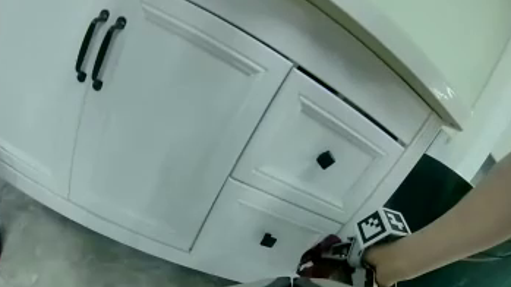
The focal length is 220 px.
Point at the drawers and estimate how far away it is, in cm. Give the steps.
Position in the image: (319, 144)
Edge pixels: (292, 202), (349, 106)
Size in pixels = √((349 - 292)² + (202 - 106)²) = 112 px
Actual size ≈ 21.4 cm
Distance = focal length × actual size / size in pixels = 220 × 21.4 / 112 = 42.0 cm
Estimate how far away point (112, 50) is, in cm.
26.5
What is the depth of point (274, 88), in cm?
34.3
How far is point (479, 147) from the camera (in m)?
1.095
